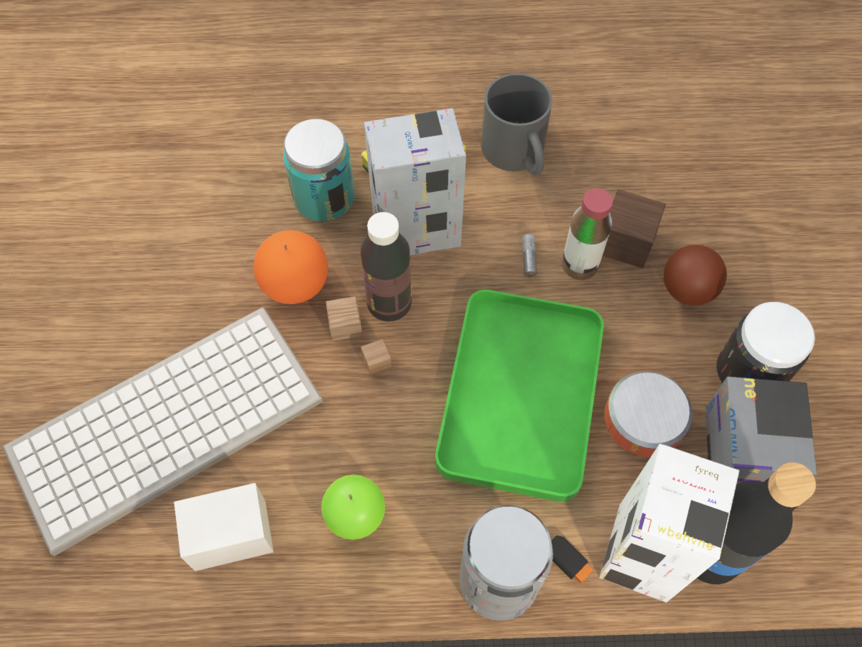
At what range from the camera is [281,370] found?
968 mm

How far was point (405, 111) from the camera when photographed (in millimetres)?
1150

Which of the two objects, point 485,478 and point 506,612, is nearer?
point 506,612

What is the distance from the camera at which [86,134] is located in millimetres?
1134

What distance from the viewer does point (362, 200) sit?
1.09 metres

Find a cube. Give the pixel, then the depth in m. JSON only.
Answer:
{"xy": [633, 228], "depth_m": 1.005}

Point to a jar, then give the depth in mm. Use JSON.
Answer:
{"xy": [768, 344], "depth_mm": 893}

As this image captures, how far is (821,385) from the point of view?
0.98 metres

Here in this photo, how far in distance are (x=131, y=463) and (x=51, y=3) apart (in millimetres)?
683

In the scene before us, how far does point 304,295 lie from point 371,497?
0.24 m

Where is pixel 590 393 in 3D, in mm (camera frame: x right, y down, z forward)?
(169, 74, 966)

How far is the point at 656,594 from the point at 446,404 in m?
0.27

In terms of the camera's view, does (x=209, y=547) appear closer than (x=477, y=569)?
No

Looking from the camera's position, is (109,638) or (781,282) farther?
(781,282)

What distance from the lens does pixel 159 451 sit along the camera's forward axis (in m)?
0.93

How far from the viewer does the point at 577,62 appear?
3.898 ft

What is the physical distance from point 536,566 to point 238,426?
352 mm

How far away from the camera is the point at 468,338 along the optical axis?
1.00 m

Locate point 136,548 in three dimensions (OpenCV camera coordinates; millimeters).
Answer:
(-289, 220, 900)
